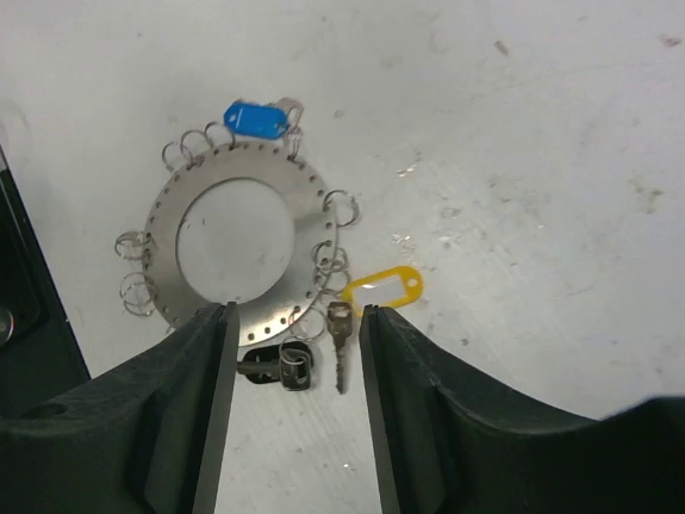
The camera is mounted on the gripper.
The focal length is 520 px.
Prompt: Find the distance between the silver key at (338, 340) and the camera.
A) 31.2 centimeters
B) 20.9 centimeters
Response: A) 31.2 centimeters

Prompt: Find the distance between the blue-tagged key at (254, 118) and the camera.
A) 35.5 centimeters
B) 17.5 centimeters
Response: A) 35.5 centimeters

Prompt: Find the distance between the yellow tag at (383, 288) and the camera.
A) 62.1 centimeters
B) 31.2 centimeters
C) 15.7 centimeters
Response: B) 31.2 centimeters

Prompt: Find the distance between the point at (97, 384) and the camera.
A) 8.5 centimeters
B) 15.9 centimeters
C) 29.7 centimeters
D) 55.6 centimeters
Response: A) 8.5 centimeters

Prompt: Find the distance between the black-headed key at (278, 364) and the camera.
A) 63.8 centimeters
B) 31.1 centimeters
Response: B) 31.1 centimeters

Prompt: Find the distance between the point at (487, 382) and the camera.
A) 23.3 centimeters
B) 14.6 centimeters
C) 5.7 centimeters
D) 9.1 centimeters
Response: D) 9.1 centimeters

